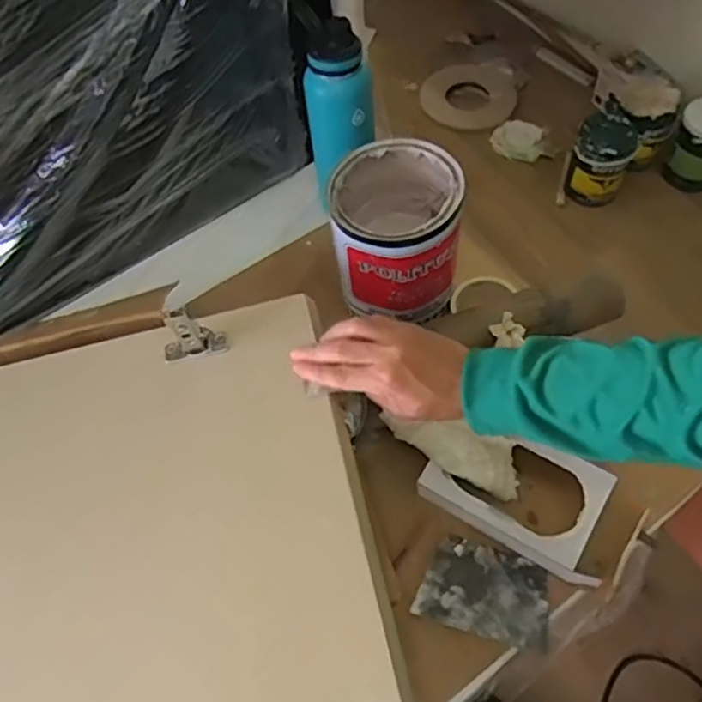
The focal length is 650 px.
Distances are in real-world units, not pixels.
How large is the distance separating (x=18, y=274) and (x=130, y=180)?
0.195m

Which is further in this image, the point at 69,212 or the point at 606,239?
the point at 606,239

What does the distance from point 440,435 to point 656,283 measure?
1.427 meters

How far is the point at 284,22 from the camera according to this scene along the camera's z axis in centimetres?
85.8

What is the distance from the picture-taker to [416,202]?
0.866 meters

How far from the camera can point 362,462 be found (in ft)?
2.568

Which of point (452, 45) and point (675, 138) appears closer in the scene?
point (675, 138)

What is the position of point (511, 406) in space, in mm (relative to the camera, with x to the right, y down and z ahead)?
(134, 46, 539)

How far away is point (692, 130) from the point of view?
6.185 ft

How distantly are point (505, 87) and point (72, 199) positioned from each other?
181.5cm

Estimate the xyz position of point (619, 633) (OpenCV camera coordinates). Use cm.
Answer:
(57.4, 60.5, 138.0)

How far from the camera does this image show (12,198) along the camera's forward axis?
809 millimetres

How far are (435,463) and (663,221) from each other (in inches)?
58.74

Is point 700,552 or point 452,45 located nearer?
point 700,552

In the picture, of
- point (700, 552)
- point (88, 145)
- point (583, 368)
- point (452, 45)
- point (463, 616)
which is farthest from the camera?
point (452, 45)

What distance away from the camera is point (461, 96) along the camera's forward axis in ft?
7.332

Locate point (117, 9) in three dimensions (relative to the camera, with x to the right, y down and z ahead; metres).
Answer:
(-0.255, -0.373, 0.704)

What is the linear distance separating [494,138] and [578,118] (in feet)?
0.910

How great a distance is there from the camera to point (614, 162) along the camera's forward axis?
6.000 ft

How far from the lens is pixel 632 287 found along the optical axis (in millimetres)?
1891

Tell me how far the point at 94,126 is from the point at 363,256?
360 mm

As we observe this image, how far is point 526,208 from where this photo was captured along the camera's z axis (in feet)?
6.636

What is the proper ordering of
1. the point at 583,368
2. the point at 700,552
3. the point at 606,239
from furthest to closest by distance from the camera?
1. the point at 606,239
2. the point at 700,552
3. the point at 583,368
